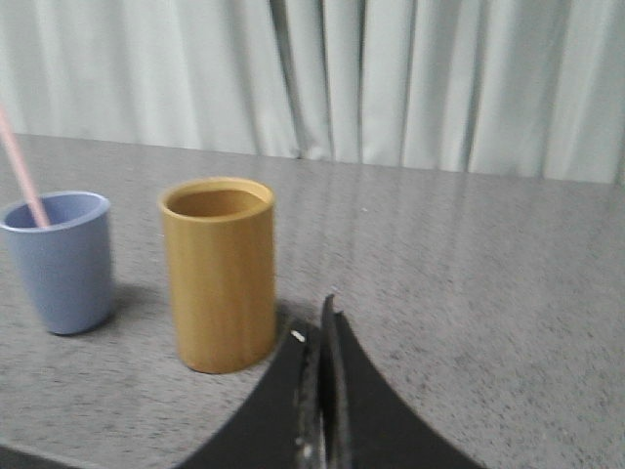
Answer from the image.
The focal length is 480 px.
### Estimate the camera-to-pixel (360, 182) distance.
approx. 74.5 cm

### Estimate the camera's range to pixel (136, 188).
approx. 73.1 cm

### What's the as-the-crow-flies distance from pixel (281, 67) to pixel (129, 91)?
approx. 31.9 cm

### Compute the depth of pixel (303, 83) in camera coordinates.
approx. 80.2 cm

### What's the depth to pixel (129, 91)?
approx. 91.9 cm

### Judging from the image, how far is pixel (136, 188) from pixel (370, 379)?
approx. 70.6 cm

